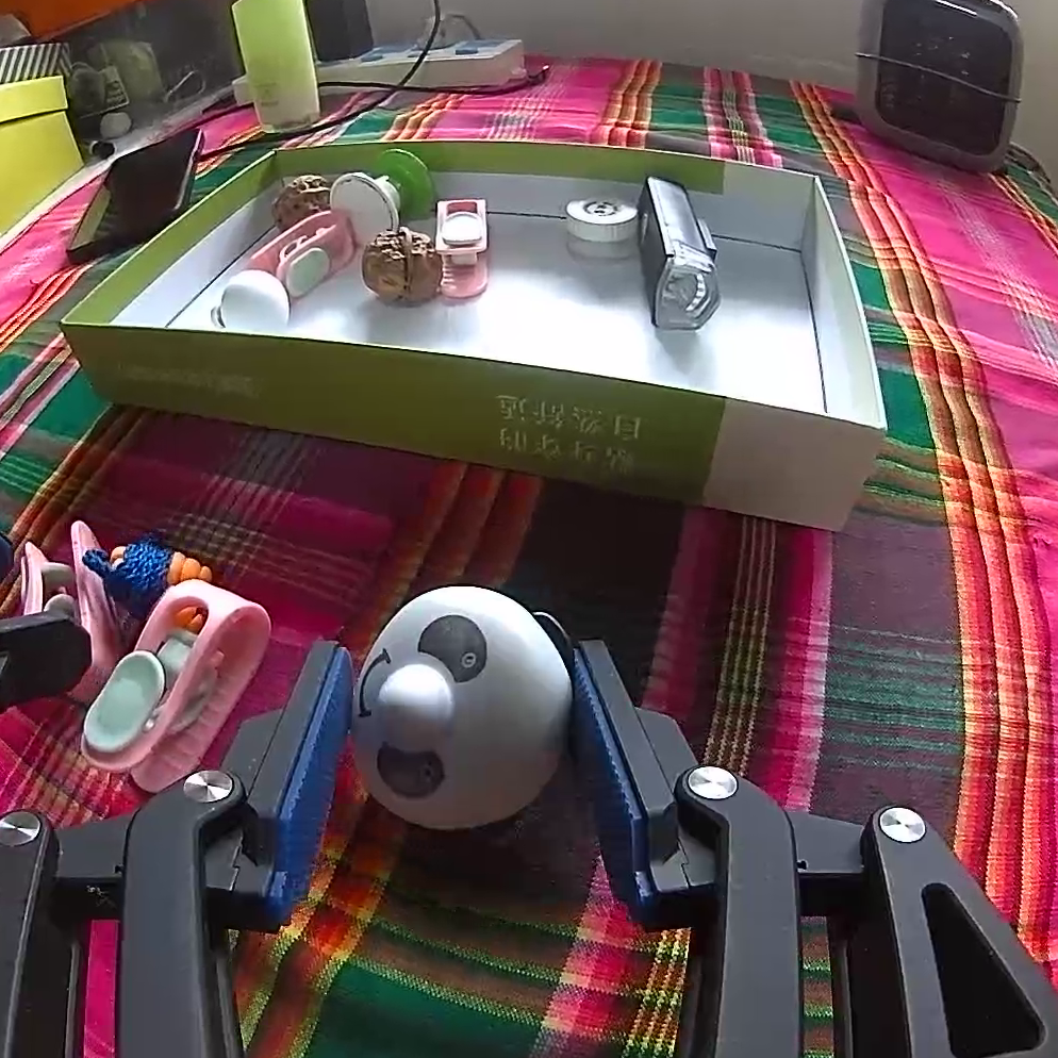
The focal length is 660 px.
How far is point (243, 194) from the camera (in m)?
0.261
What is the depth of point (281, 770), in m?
0.083
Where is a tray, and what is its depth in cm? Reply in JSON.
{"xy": [776, 464], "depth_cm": 13.6}
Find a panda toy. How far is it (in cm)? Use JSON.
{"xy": [457, 709], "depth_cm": 10.5}
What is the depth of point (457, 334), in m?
0.211
